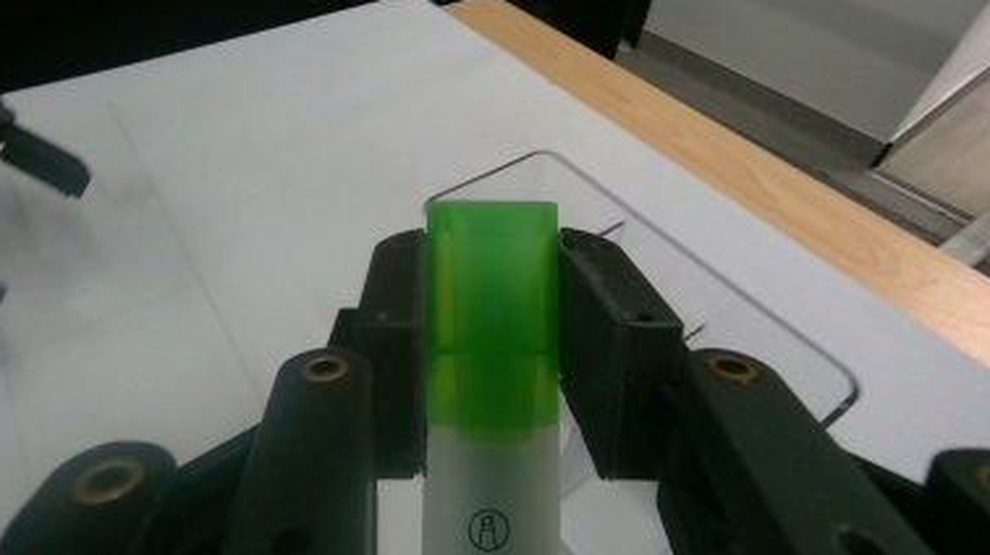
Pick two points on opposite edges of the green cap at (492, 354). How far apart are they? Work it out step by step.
True size ~ 3.4 cm
Endpoints: (492, 202), (492, 438)
Apparent size = 438 - 202 = 236 px
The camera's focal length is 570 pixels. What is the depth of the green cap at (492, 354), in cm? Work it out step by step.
Distance = focal length * true size / apparent size = 570 * 3.4 / 236 = 8.2 cm
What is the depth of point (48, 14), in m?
0.69
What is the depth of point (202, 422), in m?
0.24
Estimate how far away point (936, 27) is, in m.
1.23
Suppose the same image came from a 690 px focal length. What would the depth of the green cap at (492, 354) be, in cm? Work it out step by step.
Distance = focal length * true size / apparent size = 690 * 3.4 / 236 = 9.9 cm
